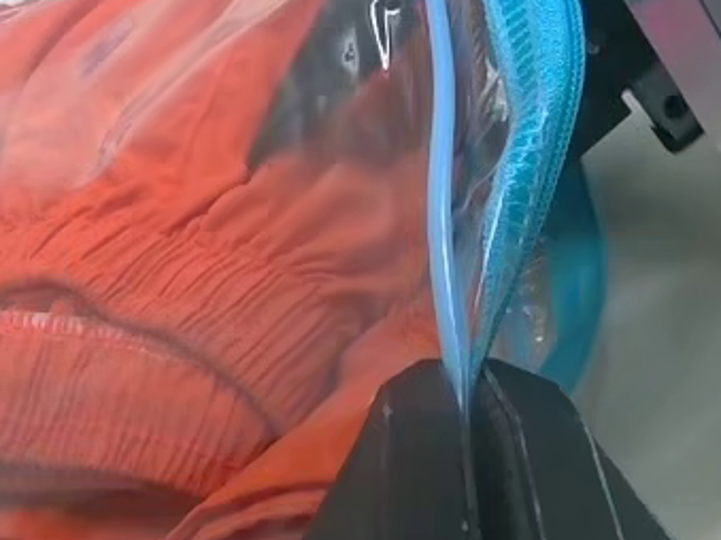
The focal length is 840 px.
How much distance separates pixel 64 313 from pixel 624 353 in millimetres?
119

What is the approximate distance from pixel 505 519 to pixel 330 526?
0.01 metres

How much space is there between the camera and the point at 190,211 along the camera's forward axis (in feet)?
0.50

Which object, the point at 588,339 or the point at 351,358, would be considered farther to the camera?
the point at 588,339

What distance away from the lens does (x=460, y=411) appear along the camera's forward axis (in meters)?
0.08

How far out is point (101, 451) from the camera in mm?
128

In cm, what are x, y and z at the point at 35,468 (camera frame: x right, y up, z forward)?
(-5.2, -3.2, 13.4)

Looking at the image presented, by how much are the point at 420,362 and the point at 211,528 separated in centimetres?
5.2

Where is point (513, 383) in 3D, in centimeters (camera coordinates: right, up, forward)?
(1.5, -1.1, 8.2)

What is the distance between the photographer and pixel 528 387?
0.264ft

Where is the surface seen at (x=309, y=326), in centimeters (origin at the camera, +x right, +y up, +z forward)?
(-0.8, -0.9, 13.3)

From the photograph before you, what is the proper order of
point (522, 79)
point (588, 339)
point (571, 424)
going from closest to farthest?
point (571, 424), point (522, 79), point (588, 339)

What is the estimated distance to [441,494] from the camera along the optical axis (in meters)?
0.07

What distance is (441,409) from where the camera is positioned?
0.08 m

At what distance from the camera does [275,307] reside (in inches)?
5.35

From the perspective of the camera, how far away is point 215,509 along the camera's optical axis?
0.12 meters

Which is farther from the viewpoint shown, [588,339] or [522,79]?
[588,339]

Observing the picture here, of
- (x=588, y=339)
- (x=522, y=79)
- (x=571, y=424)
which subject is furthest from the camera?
(x=588, y=339)

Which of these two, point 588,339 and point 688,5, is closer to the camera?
point 688,5

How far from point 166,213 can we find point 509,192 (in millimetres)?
77

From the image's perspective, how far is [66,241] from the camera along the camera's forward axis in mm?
154

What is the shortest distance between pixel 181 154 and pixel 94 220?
20 mm

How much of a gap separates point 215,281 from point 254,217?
0.01 meters
